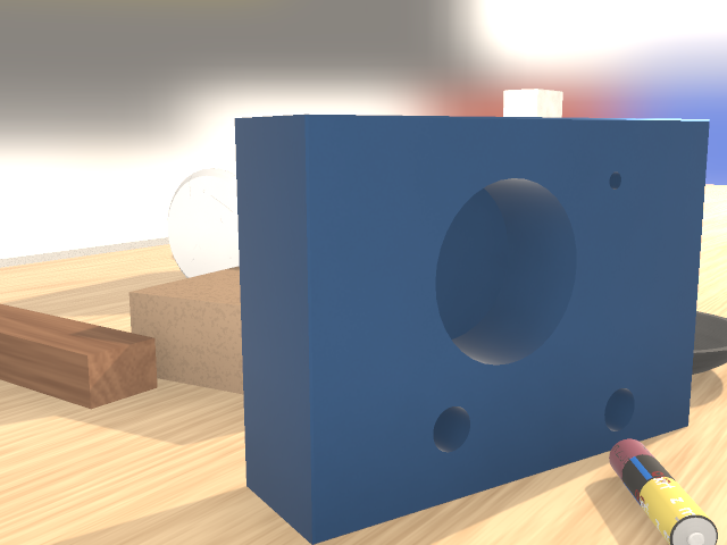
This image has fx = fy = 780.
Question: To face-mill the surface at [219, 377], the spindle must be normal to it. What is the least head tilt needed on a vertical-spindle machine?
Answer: 90°

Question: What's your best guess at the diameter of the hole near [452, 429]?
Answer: 0.012 m

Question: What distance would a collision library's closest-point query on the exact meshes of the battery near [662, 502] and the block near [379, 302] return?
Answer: 0.011 m

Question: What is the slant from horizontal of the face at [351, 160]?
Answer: 90°

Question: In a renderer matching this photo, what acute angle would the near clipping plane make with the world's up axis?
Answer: 10°

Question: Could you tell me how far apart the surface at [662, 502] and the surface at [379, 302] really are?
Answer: 0.079 m

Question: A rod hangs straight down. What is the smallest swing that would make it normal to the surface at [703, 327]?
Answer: 50°

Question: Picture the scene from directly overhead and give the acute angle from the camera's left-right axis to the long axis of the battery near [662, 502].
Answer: 90°

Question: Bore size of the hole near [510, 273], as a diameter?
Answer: 0.048 m

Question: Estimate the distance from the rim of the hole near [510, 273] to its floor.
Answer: 0.027 m

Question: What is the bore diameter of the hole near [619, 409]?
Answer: 0.013 m

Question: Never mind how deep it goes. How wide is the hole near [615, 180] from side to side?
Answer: 0.005 m

